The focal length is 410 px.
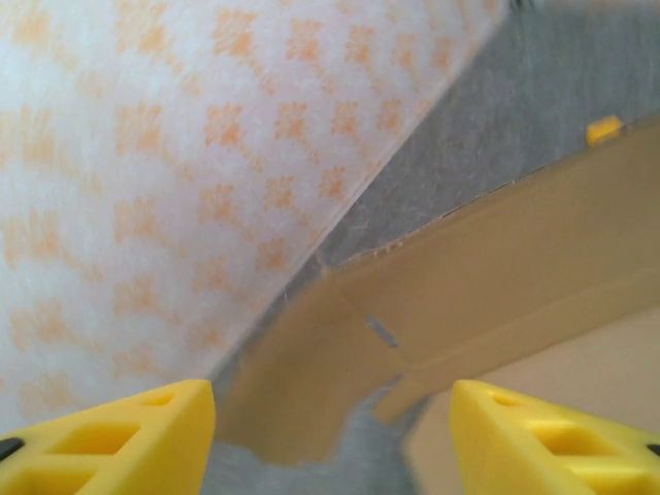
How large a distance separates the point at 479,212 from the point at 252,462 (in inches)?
16.20

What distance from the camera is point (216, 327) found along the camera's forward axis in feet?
1.870

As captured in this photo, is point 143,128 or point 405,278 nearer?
point 405,278

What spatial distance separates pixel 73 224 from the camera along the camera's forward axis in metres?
0.397

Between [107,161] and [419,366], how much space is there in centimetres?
34.9

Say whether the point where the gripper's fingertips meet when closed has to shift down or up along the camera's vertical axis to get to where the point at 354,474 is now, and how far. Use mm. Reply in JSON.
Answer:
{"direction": "down", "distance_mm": 202}

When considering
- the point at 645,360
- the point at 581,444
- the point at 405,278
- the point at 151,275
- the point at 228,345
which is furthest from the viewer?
the point at 228,345

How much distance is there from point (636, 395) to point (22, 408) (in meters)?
0.585

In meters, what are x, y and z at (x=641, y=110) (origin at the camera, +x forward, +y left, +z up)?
(0.492, -0.388, 0.168)

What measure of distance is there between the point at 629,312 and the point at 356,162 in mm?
402

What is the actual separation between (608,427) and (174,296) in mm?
499

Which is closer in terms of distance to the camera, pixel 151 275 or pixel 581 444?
pixel 581 444

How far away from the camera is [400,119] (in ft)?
2.140

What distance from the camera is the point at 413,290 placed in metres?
0.252

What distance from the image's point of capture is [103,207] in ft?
1.345

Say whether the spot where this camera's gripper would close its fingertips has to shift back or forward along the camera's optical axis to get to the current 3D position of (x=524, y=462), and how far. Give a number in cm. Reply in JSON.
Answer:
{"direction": "back", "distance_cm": 3.4}

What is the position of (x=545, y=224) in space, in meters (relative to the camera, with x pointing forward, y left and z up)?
(0.228, -0.124, 0.014)

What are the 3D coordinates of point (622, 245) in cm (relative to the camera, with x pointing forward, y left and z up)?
(26.1, -19.3, 0.2)

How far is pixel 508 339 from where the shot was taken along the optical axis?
0.326m

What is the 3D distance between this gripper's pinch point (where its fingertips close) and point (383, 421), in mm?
375

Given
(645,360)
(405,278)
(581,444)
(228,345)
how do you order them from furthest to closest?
(228,345)
(645,360)
(405,278)
(581,444)

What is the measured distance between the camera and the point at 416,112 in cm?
66.1

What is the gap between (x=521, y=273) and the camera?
262 mm

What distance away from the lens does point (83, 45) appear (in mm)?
346

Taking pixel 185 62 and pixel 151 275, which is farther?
pixel 151 275

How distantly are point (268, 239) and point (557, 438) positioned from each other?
20.32 inches

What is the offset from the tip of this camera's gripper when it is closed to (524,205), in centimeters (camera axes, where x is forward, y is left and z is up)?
(12.0, -10.4, 5.7)
